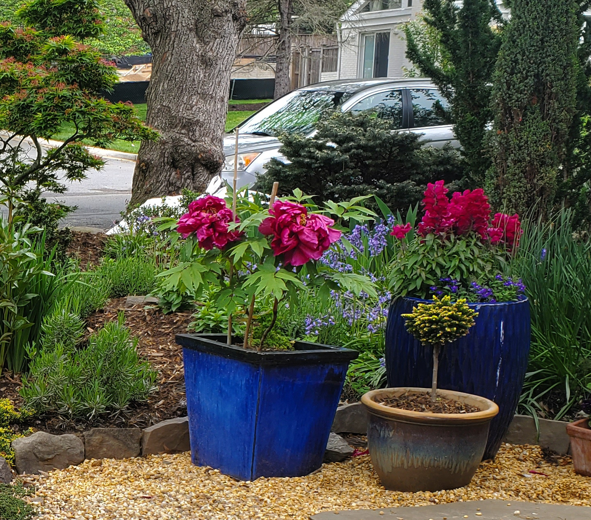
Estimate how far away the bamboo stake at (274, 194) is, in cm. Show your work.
Endpoints: (276, 181), (270, 209)
Real size ≈ 13.0 cm
Size in pixels = √((276 - 270)² + (209 - 181)²) = 29 px
Focal length ≈ 740 px
Distance from the camera = focal length × real size / size in pixels = 740 × 13.0 / 29 = 331.7 cm
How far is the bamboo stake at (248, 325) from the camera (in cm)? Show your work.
Endpoints: (253, 294), (244, 348)
Real size ≈ 25.9 cm
Size in pixels = √((253 - 244)² + (348 - 294)²) = 55 px
Distance from the camera = focal length × real size / size in pixels = 740 × 25.9 / 55 = 348.5 cm
